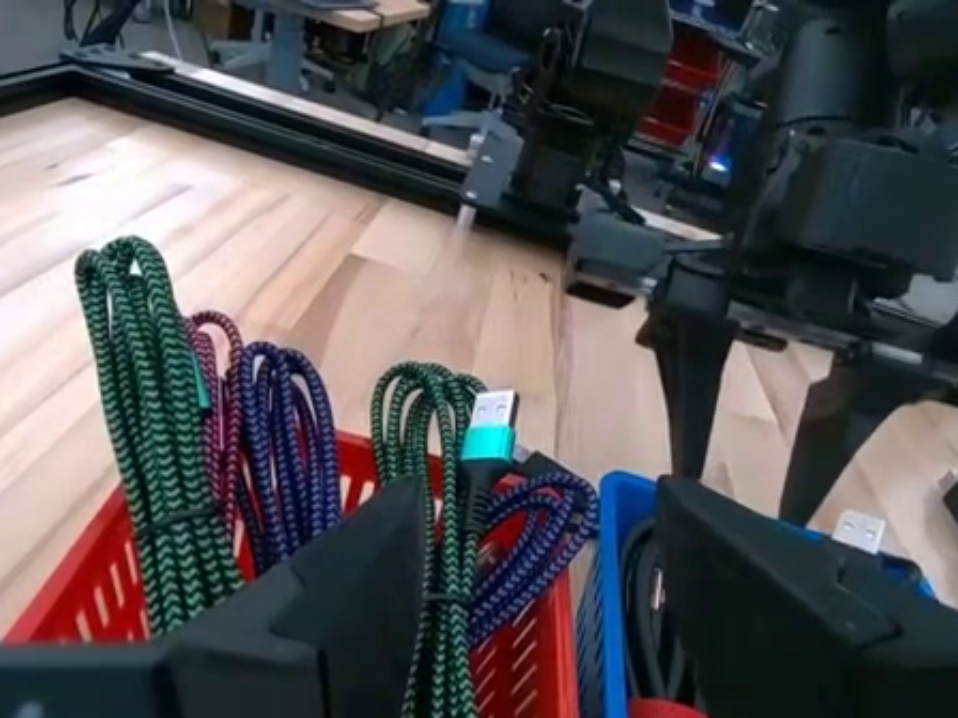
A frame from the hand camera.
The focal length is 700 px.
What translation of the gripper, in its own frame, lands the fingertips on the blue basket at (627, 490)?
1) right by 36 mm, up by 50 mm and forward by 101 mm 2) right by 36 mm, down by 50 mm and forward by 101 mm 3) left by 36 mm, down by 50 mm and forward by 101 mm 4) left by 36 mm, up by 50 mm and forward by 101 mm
2)
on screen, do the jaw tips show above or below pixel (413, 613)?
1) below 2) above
2)
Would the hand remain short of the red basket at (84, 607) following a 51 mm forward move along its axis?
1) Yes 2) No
2)
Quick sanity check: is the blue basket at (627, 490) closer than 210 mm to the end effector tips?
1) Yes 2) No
1)
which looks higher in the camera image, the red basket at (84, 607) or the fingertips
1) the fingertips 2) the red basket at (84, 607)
1)
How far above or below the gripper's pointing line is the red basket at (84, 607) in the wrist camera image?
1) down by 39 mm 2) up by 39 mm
1)
